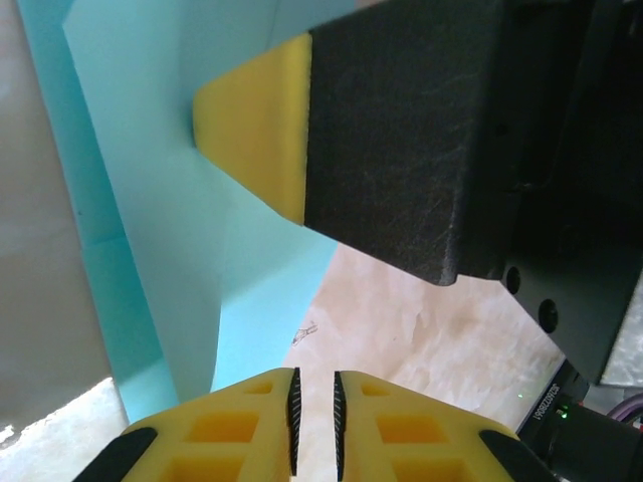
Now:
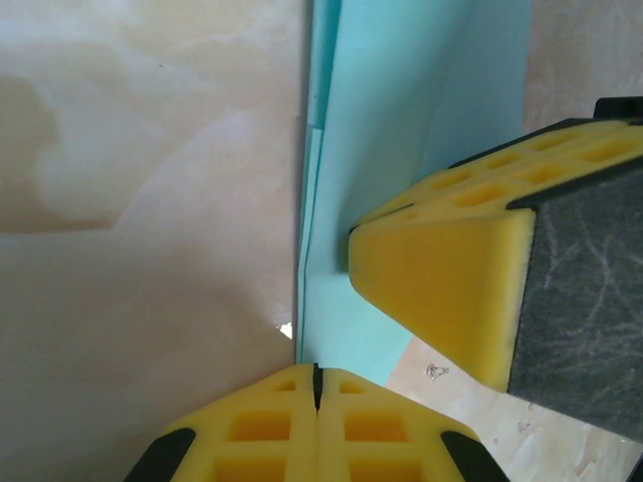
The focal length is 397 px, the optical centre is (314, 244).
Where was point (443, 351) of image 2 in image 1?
moved
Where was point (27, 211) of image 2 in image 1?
out of view
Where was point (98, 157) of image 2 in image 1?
out of view
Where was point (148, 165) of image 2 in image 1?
out of view
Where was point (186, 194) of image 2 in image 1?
out of view
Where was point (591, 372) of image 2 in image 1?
moved
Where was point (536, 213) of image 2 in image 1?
moved
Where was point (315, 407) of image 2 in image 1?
on the gripper
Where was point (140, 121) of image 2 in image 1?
out of view
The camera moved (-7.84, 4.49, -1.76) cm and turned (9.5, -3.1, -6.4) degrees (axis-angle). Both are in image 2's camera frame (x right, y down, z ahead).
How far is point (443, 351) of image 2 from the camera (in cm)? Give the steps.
In image 1: it moved, so can't triangulate
Estimated depth ~ 7.8 cm
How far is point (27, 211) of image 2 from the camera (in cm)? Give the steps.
In image 1: out of view, so can't triangulate
Estimated depth ~ 5.9 cm
